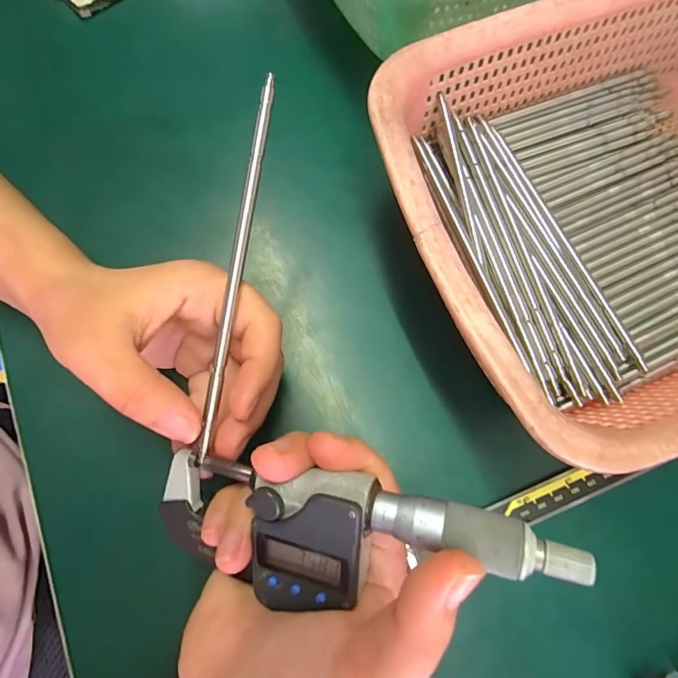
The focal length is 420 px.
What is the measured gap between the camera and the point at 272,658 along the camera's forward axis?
137 mm

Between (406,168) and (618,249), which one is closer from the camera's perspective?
(406,168)

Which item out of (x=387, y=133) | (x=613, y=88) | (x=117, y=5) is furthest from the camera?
(x=117, y=5)

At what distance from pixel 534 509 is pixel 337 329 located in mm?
146

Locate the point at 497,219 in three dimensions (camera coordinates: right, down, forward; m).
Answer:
(0.088, -0.066, 0.234)

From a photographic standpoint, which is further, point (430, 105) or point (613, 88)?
point (613, 88)

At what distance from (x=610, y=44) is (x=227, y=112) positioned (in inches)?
9.59

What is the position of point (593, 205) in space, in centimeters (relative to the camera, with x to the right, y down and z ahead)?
(15.5, -8.2, 25.7)

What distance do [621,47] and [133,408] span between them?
0.34m

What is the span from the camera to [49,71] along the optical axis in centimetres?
28.6

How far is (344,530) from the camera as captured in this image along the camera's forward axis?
0.14 m

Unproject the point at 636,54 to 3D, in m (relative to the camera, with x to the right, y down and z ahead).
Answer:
(0.187, -0.179, 0.265)

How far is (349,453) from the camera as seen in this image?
0.501 ft

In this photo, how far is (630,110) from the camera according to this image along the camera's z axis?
0.27m

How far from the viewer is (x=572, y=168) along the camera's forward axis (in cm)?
26.1

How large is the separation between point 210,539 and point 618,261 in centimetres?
25.7

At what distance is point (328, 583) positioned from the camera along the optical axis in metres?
0.15

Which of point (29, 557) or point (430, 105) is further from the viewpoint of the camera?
point (29, 557)

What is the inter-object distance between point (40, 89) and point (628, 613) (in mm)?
483

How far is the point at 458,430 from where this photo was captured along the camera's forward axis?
0.24 metres

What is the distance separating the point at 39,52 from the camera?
11.44 inches

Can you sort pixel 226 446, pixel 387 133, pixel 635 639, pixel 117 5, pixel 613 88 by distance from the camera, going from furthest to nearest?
pixel 117 5 > pixel 613 88 > pixel 635 639 > pixel 387 133 > pixel 226 446

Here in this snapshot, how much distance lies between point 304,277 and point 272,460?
148mm
